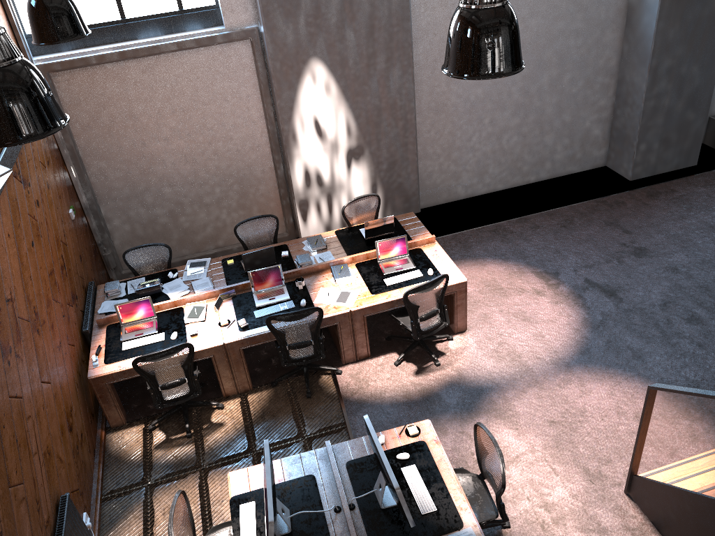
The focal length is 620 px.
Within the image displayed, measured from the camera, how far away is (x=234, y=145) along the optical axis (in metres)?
8.50

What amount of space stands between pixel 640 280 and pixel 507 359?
7.47 feet

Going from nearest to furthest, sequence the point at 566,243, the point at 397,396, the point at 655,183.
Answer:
the point at 397,396 → the point at 566,243 → the point at 655,183

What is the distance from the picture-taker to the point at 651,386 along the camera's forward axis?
4.61 m

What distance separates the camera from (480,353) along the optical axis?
697 cm

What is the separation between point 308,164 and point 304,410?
359 centimetres

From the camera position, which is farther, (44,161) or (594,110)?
(594,110)

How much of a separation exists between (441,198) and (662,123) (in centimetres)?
357

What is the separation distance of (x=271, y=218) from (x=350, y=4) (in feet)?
9.26

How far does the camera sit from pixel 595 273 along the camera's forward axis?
26.2ft

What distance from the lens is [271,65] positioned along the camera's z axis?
7767 mm

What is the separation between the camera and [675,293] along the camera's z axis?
751cm

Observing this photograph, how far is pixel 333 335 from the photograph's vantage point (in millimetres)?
7253

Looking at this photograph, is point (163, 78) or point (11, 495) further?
point (163, 78)

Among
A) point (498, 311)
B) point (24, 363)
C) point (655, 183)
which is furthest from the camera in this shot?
point (655, 183)

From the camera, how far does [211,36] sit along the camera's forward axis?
7.64m

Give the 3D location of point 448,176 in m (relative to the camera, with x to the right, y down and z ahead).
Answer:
(1.43, -1.43, 9.74)

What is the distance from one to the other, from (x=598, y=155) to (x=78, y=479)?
895 cm

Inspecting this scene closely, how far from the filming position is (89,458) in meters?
5.99

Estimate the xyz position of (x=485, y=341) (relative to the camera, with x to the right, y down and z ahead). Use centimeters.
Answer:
(147, 85, 713)

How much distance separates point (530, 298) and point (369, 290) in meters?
2.17

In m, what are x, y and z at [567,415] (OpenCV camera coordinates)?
(2.07, 1.46, 6.11)

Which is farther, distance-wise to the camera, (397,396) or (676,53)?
(676,53)
